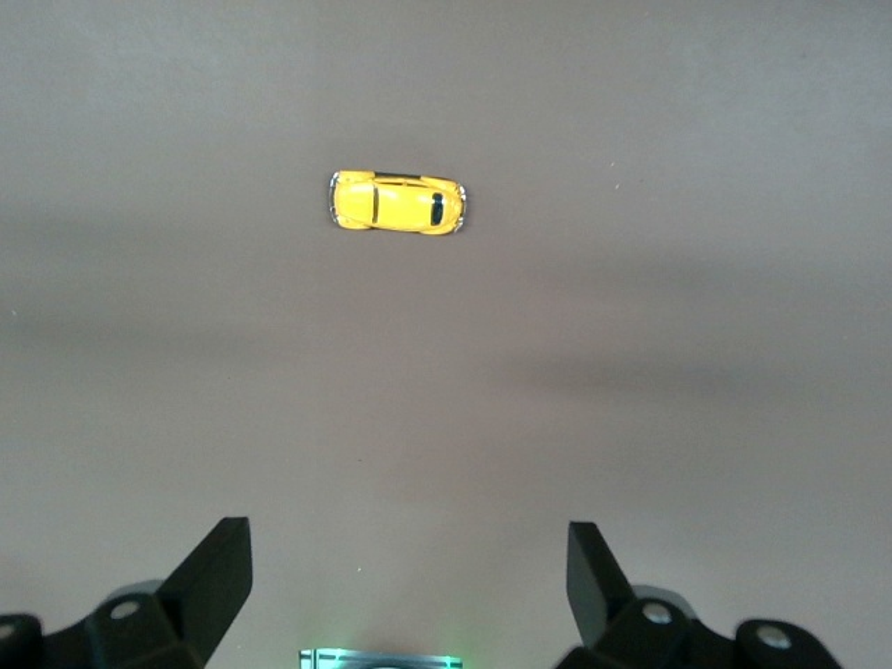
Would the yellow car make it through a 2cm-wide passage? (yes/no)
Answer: no
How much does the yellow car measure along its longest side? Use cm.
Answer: 11.1
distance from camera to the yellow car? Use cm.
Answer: 42.4
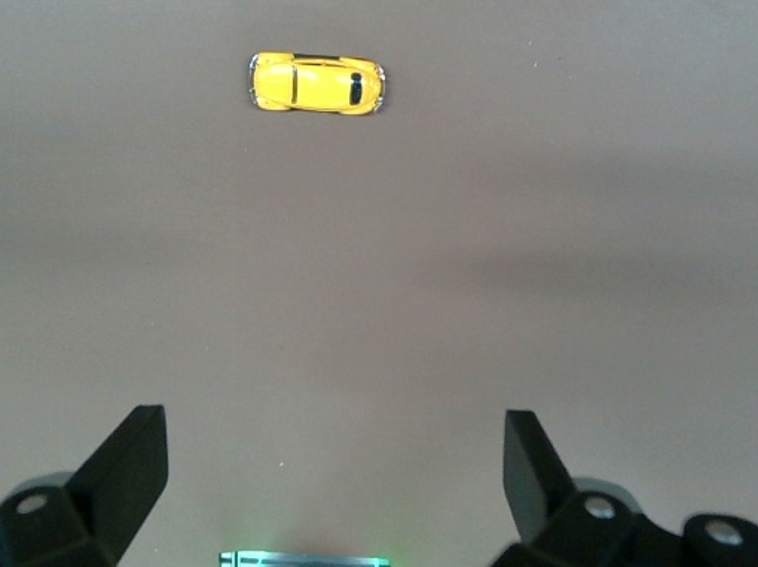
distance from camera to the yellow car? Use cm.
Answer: 46.2
